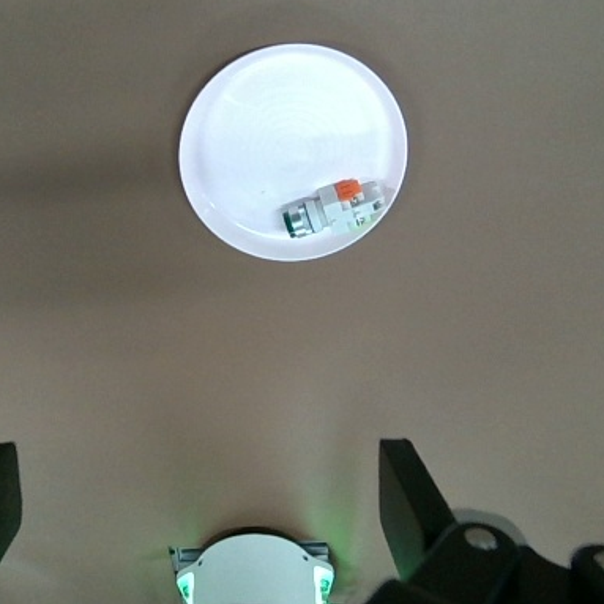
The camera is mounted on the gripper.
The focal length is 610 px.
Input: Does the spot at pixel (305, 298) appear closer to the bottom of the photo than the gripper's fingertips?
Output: nope
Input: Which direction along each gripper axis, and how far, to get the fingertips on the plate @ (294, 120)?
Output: right 2.3 inches / up 4.3 inches / forward 13.6 inches
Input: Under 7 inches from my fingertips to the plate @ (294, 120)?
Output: nope
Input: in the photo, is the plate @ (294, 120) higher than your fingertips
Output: yep
